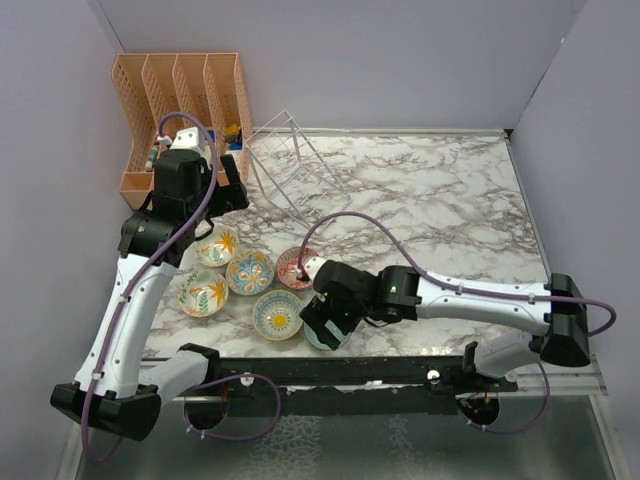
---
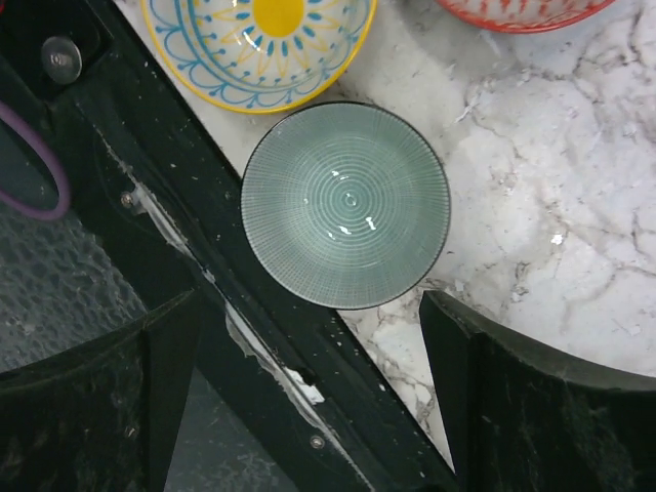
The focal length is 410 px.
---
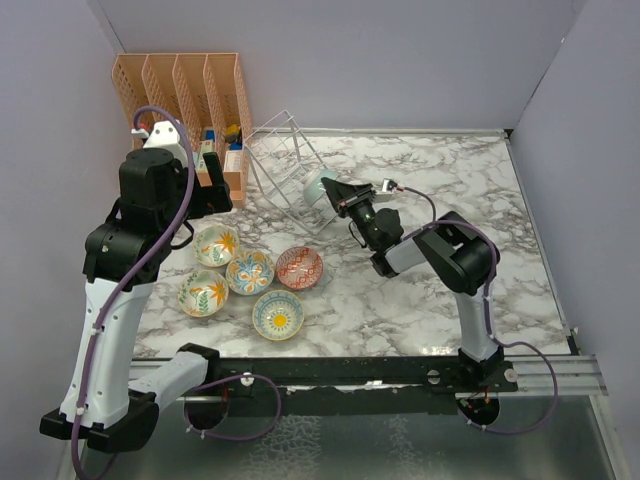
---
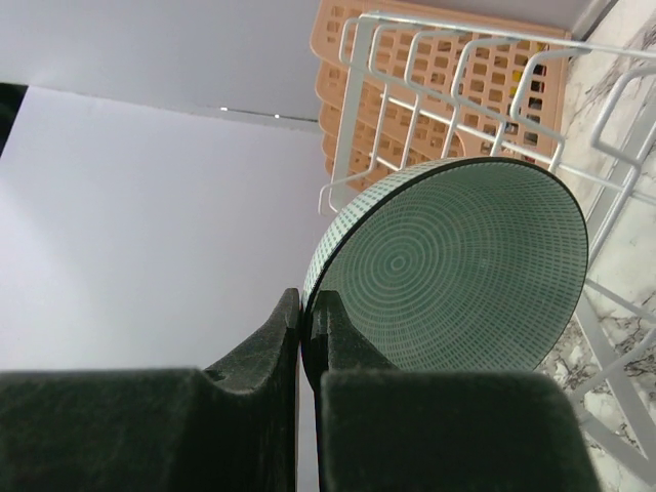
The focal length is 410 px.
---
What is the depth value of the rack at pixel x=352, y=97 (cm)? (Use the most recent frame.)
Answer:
33.4
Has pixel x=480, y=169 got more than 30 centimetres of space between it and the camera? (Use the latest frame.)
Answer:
No.
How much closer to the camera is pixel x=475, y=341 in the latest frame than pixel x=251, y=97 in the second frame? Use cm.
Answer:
3.5
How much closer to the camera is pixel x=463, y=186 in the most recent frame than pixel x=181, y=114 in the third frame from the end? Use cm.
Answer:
12.5
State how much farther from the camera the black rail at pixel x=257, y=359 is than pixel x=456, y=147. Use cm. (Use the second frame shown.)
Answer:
6.5
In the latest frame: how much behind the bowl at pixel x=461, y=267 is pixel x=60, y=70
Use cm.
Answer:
57.4
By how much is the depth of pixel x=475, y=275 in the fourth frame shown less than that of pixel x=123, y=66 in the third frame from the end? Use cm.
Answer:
9.1
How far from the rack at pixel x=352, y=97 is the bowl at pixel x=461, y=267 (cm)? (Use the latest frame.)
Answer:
20.7
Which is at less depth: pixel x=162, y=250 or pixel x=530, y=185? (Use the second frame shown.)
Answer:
pixel x=530, y=185
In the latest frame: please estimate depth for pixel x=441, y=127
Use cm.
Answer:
50.4
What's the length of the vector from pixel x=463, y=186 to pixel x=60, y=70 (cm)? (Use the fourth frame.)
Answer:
88.2
